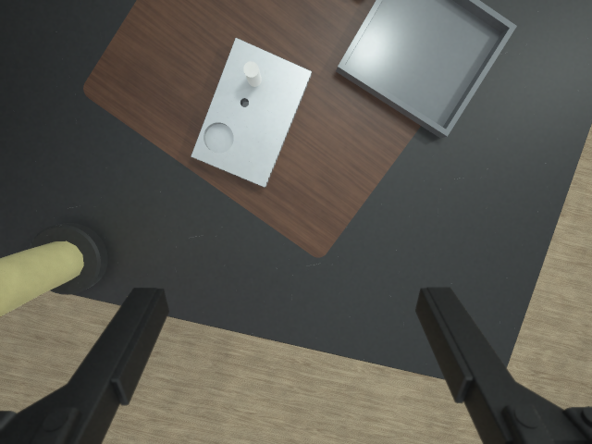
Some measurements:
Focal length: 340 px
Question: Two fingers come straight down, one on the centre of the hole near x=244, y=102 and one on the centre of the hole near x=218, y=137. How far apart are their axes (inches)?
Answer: about 2.0in

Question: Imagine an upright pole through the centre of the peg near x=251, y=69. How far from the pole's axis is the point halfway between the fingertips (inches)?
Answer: about 6.4in

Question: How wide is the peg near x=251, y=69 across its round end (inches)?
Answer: about 0.6in

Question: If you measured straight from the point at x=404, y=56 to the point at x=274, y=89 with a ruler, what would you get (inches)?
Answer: about 6.6in

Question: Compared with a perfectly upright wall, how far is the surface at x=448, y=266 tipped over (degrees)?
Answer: about 90 deg

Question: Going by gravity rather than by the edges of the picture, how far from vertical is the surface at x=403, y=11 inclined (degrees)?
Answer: about 90 deg

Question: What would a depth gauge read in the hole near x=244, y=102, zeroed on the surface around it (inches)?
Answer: about 0.7in

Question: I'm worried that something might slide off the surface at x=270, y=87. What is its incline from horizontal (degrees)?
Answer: about 0 deg

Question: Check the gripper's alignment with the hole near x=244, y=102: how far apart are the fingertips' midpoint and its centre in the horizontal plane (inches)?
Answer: about 5.6in

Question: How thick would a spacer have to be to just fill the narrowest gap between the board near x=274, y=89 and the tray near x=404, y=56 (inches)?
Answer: about 1.2in

